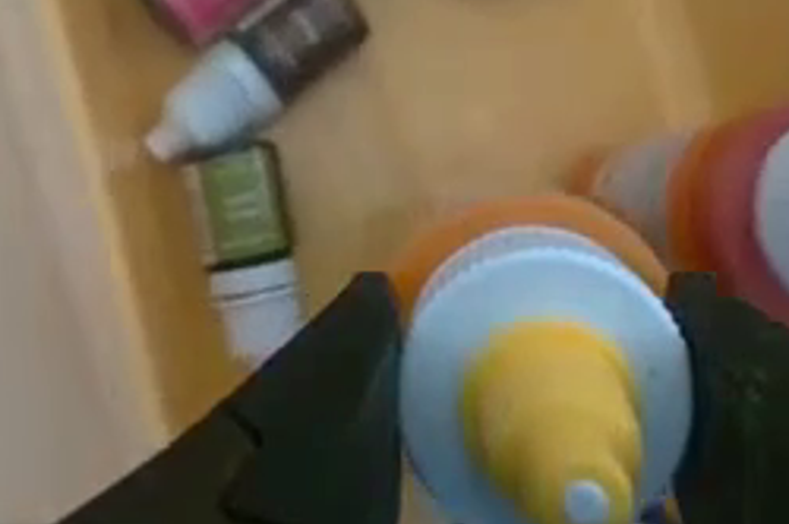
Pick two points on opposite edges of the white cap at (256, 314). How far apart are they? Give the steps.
Physical size ≈ 1.5 cm
Endpoints: (222, 321), (300, 307)
Size in the image = sqrt((300 - 222)^2 + (321 - 307)^2) = 79 px
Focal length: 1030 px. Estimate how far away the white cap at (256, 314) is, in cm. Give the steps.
Depth = focal length * physical size / size in the image = 1030 * 1.5 / 79 = 19.6 cm
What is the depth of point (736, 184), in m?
0.14
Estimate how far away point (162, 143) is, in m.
0.20
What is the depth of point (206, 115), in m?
0.20
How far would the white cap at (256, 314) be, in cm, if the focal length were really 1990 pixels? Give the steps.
Depth = focal length * physical size / size in the image = 1990 * 1.5 / 79 = 37.8 cm
